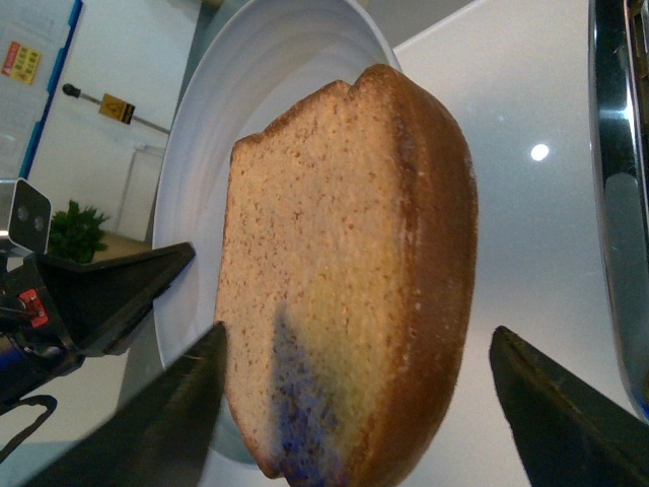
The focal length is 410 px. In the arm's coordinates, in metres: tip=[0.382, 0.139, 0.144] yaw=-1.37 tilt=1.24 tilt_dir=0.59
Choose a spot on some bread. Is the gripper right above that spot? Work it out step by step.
Bread: pixel (345, 264)
Going straight down, the gripper lands at: (356, 338)
Error right in the picture ≈ 0.011 m (as if seen from straight overhead; perspective puts the point's pixel left of the landing spot)
Error up in the picture ≈ 0.012 m
Picture right, in the arm's axes = (cos(yaw), sin(yaw)) = (cos(-1.37), sin(-1.37)) = (0.199, -0.980)
Picture up, in the arm's axes = (-sin(yaw), cos(yaw)) = (0.980, 0.199)
Move = error right × picture right + error up × picture up = 0.011 × (0.199, -0.980) + 0.012 × (0.980, 0.199) = (0.014, -0.008) m
Target = tip + move = (0.382, 0.139) + (0.014, -0.008) = (0.396, 0.131) m
Distance to move = √(0.014² + (-0.008)²) = 0.016 m
Lined up (within 0.02 m)? 0.016 < 0.02, so yes
